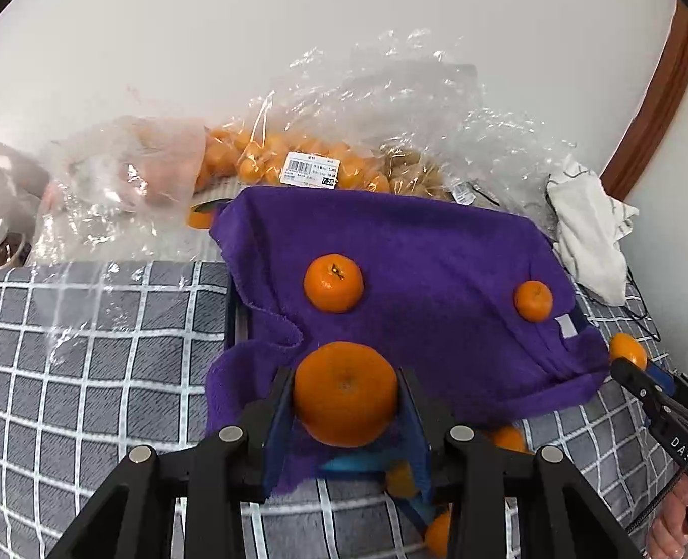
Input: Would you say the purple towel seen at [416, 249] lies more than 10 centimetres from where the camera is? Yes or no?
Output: Yes
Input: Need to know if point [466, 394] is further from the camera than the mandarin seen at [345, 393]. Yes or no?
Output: Yes
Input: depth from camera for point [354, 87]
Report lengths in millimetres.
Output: 309 millimetres
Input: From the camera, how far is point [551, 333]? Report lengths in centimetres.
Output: 25.7 centimetres
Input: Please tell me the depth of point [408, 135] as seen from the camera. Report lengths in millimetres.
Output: 347 millimetres
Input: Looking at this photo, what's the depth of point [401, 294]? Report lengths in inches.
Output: 10.0 inches
